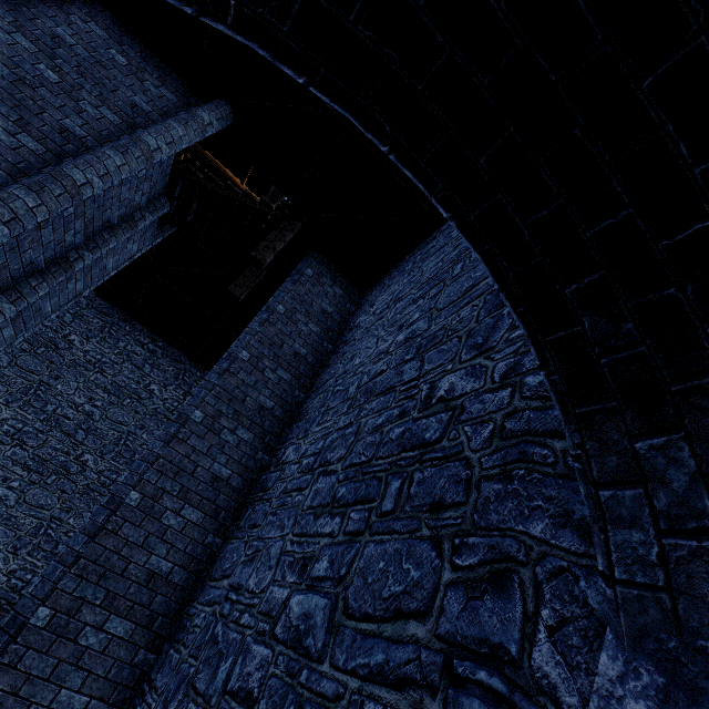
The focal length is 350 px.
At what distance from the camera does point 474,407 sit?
9.50 ft

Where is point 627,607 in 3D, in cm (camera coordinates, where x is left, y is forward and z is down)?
(-93, 121, 86)

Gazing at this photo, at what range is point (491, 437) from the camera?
2537mm

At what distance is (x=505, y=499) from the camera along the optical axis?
2121 mm

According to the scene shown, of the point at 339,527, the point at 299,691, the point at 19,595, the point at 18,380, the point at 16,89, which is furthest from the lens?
the point at 18,380

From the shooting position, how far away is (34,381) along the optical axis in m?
13.1

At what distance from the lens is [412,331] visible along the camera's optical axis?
5.04 m

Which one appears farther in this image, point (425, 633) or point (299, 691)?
point (299, 691)

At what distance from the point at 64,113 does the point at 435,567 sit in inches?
322

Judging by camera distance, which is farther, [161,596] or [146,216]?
[146,216]

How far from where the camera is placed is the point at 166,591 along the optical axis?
16.5 ft

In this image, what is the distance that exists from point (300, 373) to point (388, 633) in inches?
230

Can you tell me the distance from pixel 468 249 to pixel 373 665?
504cm

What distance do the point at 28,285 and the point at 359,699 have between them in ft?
22.7

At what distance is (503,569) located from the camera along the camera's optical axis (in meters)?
1.86

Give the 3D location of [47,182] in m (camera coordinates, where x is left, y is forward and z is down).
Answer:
(4.20, 4.84, -2.35)

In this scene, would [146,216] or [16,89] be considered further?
[146,216]

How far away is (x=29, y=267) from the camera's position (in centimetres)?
536

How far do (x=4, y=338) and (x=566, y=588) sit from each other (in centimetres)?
845

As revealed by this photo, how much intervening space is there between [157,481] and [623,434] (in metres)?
6.00

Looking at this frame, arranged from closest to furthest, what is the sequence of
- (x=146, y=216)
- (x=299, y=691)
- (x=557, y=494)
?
(x=557, y=494)
(x=299, y=691)
(x=146, y=216)

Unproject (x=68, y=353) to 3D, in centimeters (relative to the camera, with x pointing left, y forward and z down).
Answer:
(1133, 1402, -2)

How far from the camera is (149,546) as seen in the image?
16.8 ft
